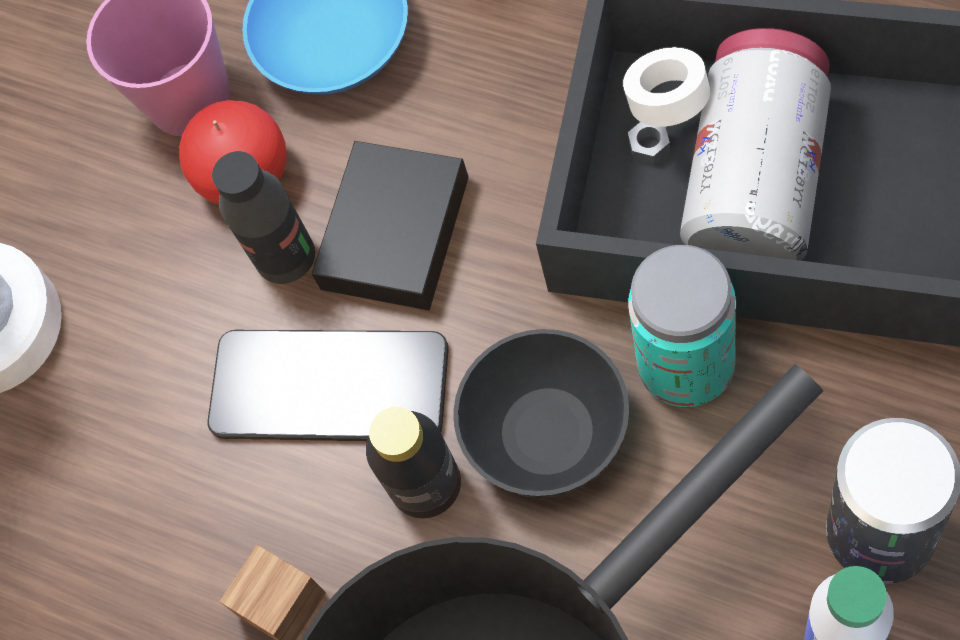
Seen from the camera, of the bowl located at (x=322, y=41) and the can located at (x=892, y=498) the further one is the bowl.
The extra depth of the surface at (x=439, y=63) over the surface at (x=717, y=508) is 6.2 inches.
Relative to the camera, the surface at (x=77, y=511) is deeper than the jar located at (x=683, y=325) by 5.6 inches.
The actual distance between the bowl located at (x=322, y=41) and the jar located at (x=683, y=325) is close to 15.8 inches.
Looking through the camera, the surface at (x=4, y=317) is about 42.8 inches away.
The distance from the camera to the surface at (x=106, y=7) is 43.9 inches.
